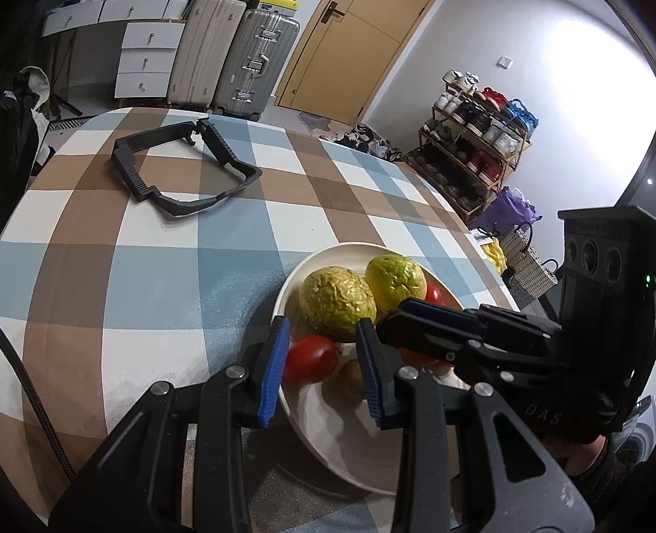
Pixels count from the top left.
Check which of the spot at (384, 173) and the spot at (383, 391) is farther from the camera.
A: the spot at (384, 173)
B: the spot at (383, 391)
A

Check which of the spot at (445, 254) and the spot at (372, 110) is farther from the camera.
A: the spot at (372, 110)
B: the spot at (445, 254)
A

Check which of the spot at (146, 85) and the spot at (138, 347) is farther from the camera.
A: the spot at (138, 347)
B: the spot at (146, 85)
B

Camera-to-spot at (196, 197) range?
A: 11.7 cm
B: 19.9 cm
C: 6.9 cm
B

How far is the spot at (196, 197) from the spot at (138, 347)?
A: 7.1 cm
B: 14.0 cm
C: 3.6 cm
B

